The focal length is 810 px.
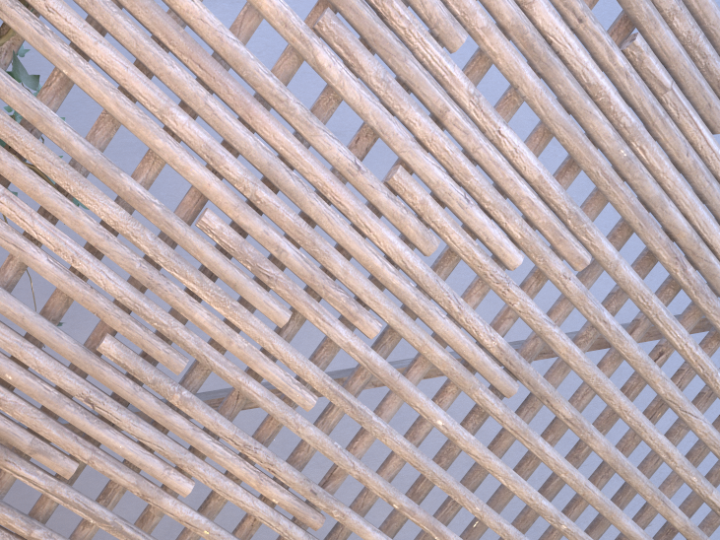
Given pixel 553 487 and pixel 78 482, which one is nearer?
pixel 553 487

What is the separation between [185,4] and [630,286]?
33.5 inches

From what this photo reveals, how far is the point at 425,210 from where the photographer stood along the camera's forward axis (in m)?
1.39

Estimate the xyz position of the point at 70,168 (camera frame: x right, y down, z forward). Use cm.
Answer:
(-40, -13, 122)

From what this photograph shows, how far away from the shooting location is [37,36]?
1.19 m

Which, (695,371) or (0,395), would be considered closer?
(0,395)

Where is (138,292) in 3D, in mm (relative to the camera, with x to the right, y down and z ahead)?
(-331, 31, 1256)

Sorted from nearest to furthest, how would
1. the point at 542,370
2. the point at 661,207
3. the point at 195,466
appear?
the point at 195,466, the point at 661,207, the point at 542,370

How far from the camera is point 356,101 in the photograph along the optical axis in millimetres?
1346

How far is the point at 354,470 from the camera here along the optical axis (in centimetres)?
139

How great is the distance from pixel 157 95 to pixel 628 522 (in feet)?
3.75

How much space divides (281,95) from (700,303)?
847mm

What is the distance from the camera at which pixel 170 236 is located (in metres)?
1.27

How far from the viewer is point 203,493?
267 cm

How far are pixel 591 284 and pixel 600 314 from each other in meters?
0.08

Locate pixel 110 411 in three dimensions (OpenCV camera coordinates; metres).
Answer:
(-0.38, 0.21, 1.24)

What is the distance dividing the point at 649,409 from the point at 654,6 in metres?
0.68

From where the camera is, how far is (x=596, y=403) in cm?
296

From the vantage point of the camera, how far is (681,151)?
1.54m

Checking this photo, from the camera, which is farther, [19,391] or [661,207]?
[19,391]

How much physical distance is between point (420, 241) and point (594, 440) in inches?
20.3

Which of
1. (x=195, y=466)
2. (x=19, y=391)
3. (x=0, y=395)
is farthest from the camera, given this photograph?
(x=19, y=391)

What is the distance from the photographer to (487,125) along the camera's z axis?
4.66 ft
